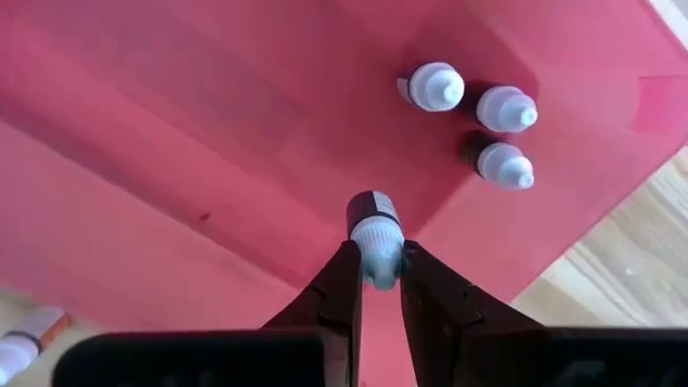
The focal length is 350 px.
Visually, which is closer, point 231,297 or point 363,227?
point 363,227

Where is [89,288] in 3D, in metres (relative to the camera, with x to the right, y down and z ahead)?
(-0.141, 0.053, 0.194)

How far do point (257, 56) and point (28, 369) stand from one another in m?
0.234

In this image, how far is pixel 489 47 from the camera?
15.7cm

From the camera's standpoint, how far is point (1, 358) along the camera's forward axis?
167 millimetres

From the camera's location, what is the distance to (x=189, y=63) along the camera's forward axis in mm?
154

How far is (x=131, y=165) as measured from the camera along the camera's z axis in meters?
0.170

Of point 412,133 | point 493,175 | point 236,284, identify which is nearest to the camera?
point 493,175

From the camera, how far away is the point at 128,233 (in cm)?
18.3

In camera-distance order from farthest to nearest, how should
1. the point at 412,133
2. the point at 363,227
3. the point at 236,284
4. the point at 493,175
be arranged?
1. the point at 236,284
2. the point at 412,133
3. the point at 493,175
4. the point at 363,227

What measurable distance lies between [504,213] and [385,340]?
106 mm

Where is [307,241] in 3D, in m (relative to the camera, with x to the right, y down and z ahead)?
(-0.020, 0.026, 0.189)

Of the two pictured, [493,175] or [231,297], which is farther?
[231,297]

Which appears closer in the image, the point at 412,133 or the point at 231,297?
the point at 412,133

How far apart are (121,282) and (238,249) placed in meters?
0.069

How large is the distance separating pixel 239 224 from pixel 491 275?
146 millimetres

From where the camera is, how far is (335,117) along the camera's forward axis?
0.166m

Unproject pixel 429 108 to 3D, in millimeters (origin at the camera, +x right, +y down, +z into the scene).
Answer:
(32, -31, 129)

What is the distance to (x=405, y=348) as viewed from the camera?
222mm

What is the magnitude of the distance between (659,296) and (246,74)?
0.909ft

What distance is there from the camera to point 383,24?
5.97 inches

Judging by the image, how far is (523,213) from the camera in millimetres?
189
